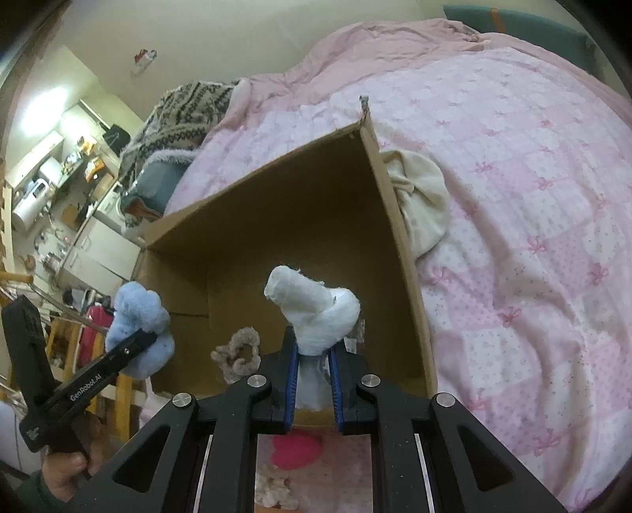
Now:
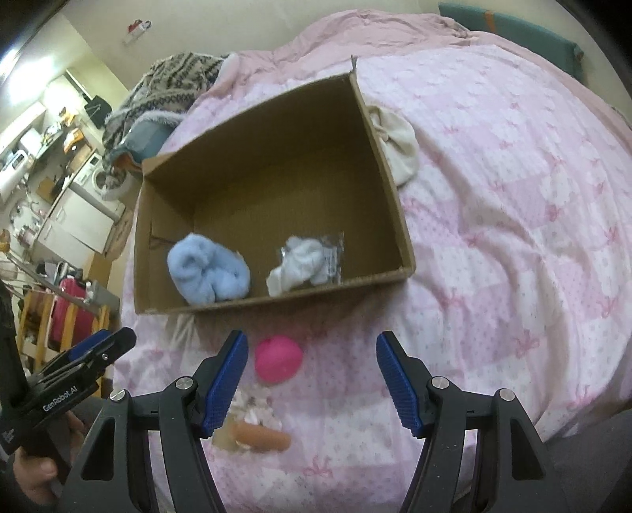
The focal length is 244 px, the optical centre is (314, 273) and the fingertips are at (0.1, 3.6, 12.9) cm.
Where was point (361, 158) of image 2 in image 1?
[383, 223]
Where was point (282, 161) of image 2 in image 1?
[295, 224]
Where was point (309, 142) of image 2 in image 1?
[321, 205]
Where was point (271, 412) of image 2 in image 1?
[288, 492]
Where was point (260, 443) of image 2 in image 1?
out of view
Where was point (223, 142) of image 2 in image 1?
[231, 207]
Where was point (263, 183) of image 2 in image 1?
[276, 251]
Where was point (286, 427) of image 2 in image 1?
[302, 506]
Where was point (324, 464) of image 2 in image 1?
out of view
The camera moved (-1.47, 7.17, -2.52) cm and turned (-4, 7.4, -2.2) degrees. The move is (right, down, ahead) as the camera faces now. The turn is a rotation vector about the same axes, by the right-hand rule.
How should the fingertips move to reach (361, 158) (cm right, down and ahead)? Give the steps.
Same point in image 1: (383, 223)
Lens distortion: too large to triangulate
Depth by eye ≈ 25.7 cm
Right of the camera ≈ 5.5 cm
Down from the camera ≈ -13.4 cm
From the fingertips = (right, down, depth) − fingertips = (5.5, -13.4, 25.7) − (0.1, 3.6, 12.9) = (5.4, -17.0, 12.8) cm
Between the fingers? no
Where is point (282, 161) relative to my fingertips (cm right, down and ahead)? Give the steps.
Same point in image 1: (295, 224)
Lens distortion: too large to triangulate
Depth by eye ≈ 29.2 cm
Right of the camera ≈ -4.1 cm
Down from the camera ≈ -14.7 cm
From the fingertips = (right, down, depth) − fingertips = (-4.1, -14.7, 29.2) − (0.1, 3.6, 12.9) = (-4.2, -18.3, 16.3) cm
Between the fingers? no
